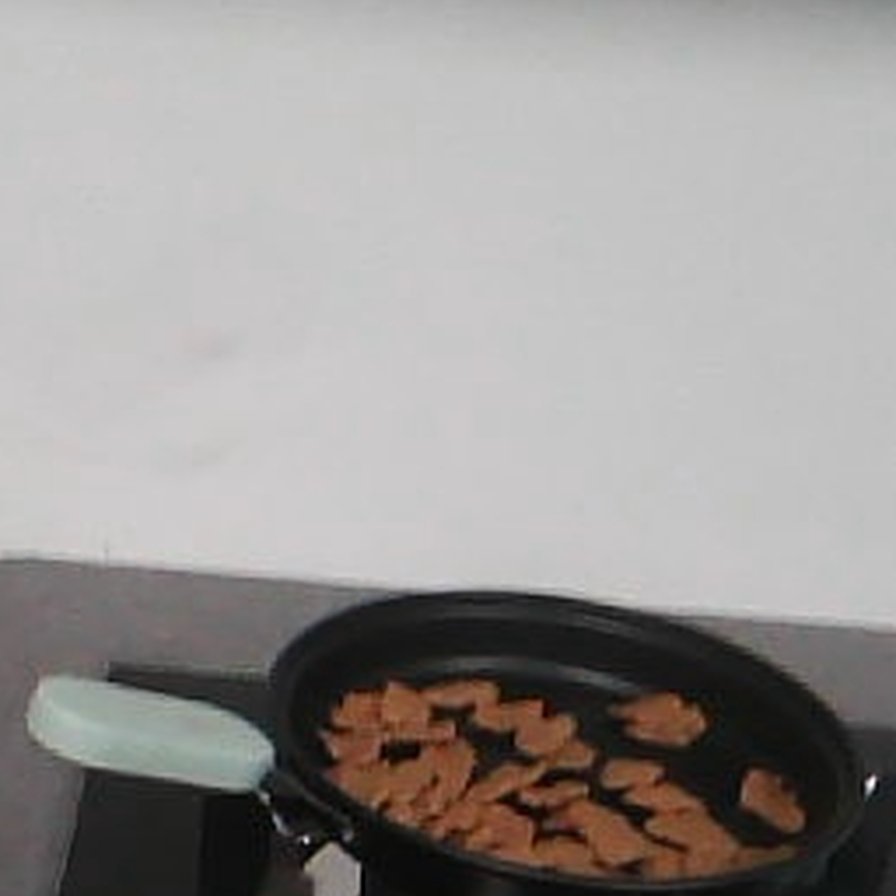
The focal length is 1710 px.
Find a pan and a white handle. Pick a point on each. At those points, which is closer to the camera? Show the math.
Pan: at (579, 652), depth ~ 55.0 cm
White handle: at (96, 722), depth ~ 40.3 cm
Comparison: 40.3 < 55.0
Closer to the camera: white handle
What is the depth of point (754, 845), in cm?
47.3
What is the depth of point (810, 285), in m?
0.70
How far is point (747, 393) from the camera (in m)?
0.72
